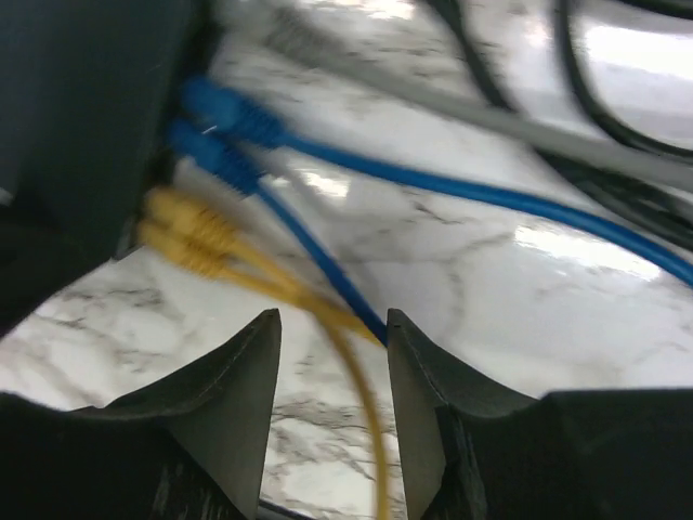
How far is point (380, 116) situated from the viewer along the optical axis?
0.139 m

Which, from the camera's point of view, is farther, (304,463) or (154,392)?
(304,463)

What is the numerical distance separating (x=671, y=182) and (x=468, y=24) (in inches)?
3.00

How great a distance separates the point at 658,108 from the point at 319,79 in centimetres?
10.2

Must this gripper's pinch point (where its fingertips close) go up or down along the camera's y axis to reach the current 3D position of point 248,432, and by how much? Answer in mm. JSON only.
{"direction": "down", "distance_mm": 21}

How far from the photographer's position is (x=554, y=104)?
0.126m

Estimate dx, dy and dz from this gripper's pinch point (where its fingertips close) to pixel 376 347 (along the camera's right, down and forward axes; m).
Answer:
(0.017, 0.016, 0.028)

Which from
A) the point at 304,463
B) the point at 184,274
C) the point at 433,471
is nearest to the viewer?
the point at 433,471

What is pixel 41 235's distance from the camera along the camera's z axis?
14.9 centimetres

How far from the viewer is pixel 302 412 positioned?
0.666ft

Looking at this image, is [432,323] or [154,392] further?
[432,323]

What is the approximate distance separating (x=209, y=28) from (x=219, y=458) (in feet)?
0.427

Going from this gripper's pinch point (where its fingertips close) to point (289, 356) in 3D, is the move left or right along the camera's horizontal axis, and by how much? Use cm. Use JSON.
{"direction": "left", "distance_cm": 2.1}

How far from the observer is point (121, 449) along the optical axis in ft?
0.157

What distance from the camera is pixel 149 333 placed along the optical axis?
0.205 metres

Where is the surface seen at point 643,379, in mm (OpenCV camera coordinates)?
(109, 44, 156)

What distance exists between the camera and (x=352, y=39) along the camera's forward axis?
13.2 cm

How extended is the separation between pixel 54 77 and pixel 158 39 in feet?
0.129

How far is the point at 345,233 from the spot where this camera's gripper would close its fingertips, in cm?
3.2

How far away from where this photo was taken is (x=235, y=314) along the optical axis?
7.39 inches

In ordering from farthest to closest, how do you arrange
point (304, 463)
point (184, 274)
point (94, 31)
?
point (304, 463) > point (184, 274) > point (94, 31)

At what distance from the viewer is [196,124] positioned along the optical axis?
142 mm

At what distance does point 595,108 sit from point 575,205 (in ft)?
0.097

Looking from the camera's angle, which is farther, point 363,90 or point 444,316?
point 444,316

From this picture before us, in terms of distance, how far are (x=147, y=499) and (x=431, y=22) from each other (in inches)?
5.28

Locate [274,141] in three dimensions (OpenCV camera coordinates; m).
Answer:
(-0.025, -0.041, 0.144)

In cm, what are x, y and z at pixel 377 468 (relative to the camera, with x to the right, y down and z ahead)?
(1.4, 10.0, 20.5)
